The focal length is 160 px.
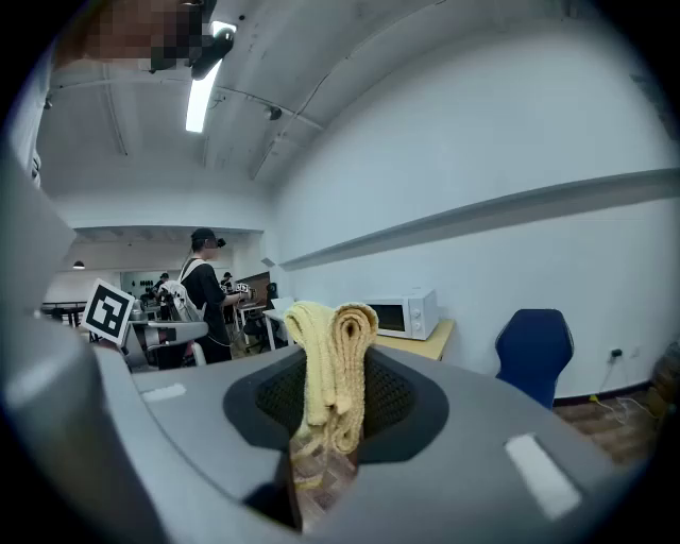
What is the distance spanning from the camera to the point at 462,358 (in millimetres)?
929

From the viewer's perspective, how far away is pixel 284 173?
101.64 inches

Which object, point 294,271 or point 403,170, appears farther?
point 294,271

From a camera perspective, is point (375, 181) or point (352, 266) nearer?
point (375, 181)

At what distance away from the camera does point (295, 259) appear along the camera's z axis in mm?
2388

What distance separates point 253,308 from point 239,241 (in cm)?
354.4

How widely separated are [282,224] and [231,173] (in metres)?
1.374

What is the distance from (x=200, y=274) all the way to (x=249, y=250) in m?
4.072

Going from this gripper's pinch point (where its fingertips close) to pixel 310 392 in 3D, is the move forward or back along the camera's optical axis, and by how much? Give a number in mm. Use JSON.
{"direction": "back", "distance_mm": 22}

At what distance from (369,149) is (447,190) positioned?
2.729ft

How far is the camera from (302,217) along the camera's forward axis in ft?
6.998

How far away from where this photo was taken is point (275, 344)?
102.55 inches

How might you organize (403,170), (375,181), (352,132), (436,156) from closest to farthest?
(436,156) < (403,170) < (375,181) < (352,132)

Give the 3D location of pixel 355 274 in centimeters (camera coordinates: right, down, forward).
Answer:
(16.4, 9.0, 170.1)

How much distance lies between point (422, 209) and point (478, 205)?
0.374 m

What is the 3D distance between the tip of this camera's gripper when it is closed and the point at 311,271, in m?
2.227

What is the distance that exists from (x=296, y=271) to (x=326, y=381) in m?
2.640

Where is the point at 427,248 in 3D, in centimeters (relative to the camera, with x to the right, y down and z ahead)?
(67.7, -14.0, 115.0)

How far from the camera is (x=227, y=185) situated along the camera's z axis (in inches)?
89.73

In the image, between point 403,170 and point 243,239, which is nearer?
point 403,170

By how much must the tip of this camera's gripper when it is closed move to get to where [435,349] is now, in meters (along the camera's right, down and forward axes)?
(0.489, 0.368, 0.588)

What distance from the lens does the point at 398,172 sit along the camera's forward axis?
43.37 inches

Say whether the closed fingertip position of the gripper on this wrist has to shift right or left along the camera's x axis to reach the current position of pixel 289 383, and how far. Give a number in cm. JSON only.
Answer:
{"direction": "left", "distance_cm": 2.1}

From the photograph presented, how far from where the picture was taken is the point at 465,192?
2.582 ft

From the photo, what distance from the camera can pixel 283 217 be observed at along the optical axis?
258.0 centimetres

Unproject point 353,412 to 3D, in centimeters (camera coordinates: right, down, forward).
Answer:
(0.9, 9.8, 8.6)

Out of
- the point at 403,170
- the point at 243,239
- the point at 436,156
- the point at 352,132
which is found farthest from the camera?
the point at 243,239
